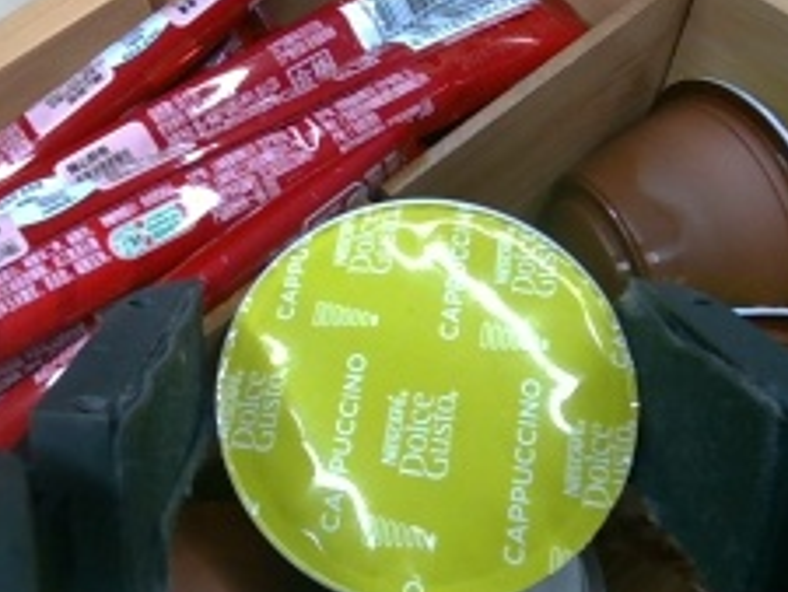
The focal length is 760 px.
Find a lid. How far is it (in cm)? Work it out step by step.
Position in the image: (429, 397)
Endpoints: (218, 404), (635, 404)
Size in pixels = 635 − 218 = 417 px
True size ≈ 4.6 cm
Depth = focal length × true size ÷ size in pixels = 760 × 4.6 ÷ 417 = 8.4 cm
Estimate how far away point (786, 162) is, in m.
0.120
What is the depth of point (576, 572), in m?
0.116
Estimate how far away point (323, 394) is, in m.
0.084
